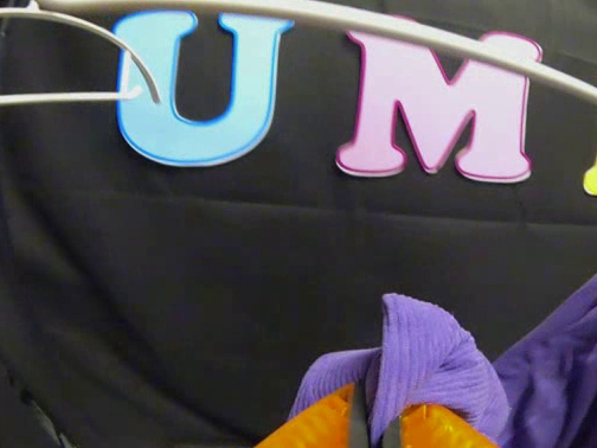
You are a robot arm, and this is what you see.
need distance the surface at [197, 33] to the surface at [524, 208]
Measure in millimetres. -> About 633 millimetres, straight-line.
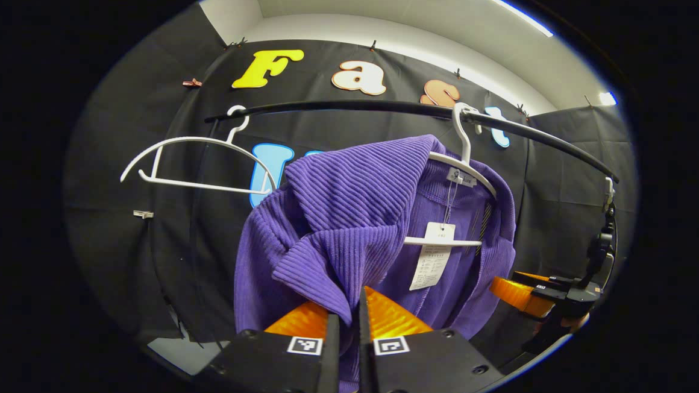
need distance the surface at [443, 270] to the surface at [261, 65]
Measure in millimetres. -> About 1047 millimetres, straight-line.
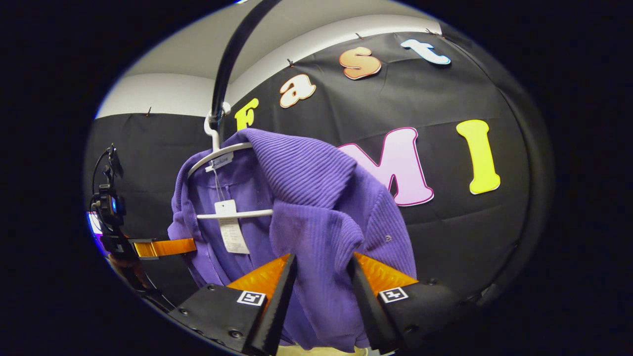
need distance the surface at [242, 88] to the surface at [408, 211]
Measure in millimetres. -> About 2237 millimetres, straight-line.
